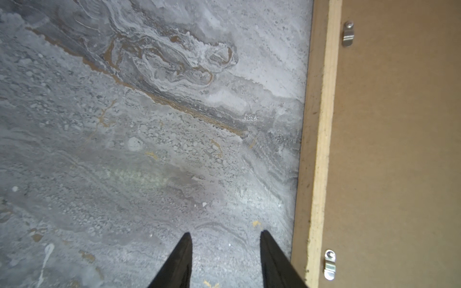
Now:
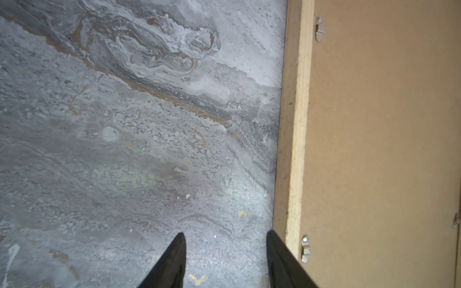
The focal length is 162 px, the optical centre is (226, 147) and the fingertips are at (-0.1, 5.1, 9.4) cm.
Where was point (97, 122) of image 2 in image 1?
[124, 133]
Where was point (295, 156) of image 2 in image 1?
[319, 165]
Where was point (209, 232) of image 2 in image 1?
[224, 241]
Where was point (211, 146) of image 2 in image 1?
[227, 156]
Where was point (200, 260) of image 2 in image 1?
[214, 267]
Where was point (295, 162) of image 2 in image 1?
[319, 171]
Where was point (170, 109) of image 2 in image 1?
[189, 121]
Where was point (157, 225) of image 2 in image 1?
[174, 231]
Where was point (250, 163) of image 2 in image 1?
[265, 173]
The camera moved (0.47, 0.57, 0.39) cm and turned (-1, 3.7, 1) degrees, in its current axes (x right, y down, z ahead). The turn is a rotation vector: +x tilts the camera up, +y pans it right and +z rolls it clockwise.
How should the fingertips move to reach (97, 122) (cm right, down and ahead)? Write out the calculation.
Match in image 1: (124, 133)
Lens distortion: small
Without the rotation = (124, 133) rotated by (1, -3.7, -1) degrees = (108, 131)
Shift in x = 108 - 97 = 11 px
Pixels from centre = 108 - 226 = -118 px
Depth = (focal length · move right - pixels from centre · move ahead) / shift = (162 · 0.47 - (-118) · 0.39) / 11 = (76.14 - (-46.02)) / 11 = 122.16 / 11 = 11.1 cm
Right of the camera = (x - centre x) · depth / focal length = (97 - 226) · 11.1 / 162 = -8.8 cm
Down from the camera = (y - centre y) · depth / focal length = (122 - 147) · 11.1 / 162 = -1.7 cm
From the fingertips = (right, down, depth) - fingertips = (-8.8, -1.7, 11.1) - (-0.1, 5.1, 9.4) = (-8.7, -6.8, 1.7) cm
Between the fingers? no
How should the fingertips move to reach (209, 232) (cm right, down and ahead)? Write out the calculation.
Match in image 1: (224, 241)
Lens distortion: small
Without the rotation = (224, 241) rotated by (1, -3.7, -1) degrees = (215, 238)
Shift in x = 215 - 209 = 6 px, too small to triangulate
Estimated depth ≈ 13.8 cm
Right of the camera ≈ -1.4 cm
Down from the camera ≈ 6.8 cm
From the fingertips = (right, down, depth) - fingertips = (-1.4, 6.8, 13.8) - (-0.1, 5.1, 9.4) = (-1.3, 1.7, 4.4) cm
Between the fingers? no
